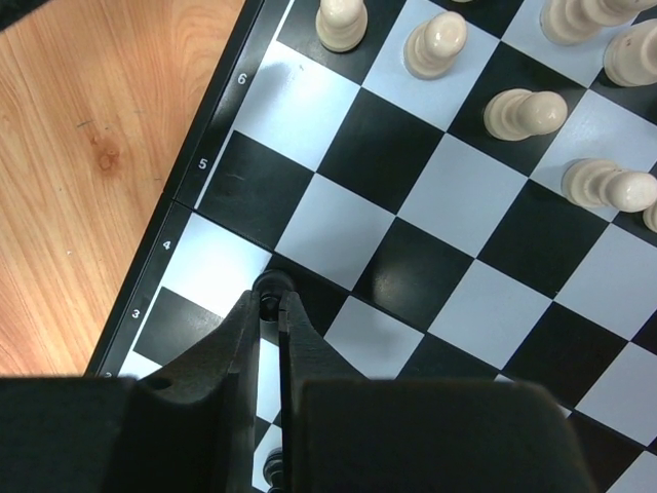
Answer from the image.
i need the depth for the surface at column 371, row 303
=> The camera is 16.2 cm from the surface at column 371, row 303.
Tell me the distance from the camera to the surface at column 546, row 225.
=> 15.4 cm.
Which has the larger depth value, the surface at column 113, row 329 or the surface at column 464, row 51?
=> The surface at column 113, row 329 is the farther one.
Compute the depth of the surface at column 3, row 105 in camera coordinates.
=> Roughly 16.1 cm from the viewpoint.
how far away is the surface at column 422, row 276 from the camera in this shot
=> About 15.9 cm from the camera.
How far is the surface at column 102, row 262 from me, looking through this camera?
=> Maybe 17.7 cm.
